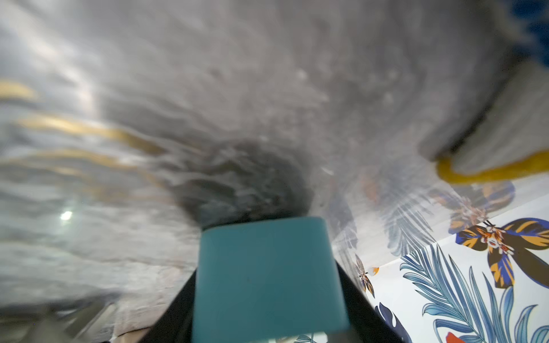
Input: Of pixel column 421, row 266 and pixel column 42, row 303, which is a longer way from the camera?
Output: Pixel column 421, row 266.
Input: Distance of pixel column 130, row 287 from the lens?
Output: 105 mm.
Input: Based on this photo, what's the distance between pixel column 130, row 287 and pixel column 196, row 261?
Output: 45 mm.
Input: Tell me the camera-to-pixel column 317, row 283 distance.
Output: 61 mm.
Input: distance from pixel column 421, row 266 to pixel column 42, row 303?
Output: 577 mm.
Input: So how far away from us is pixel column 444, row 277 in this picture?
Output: 384 mm.
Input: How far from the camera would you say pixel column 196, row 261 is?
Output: 96 mm.
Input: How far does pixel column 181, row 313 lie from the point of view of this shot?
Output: 66 mm.
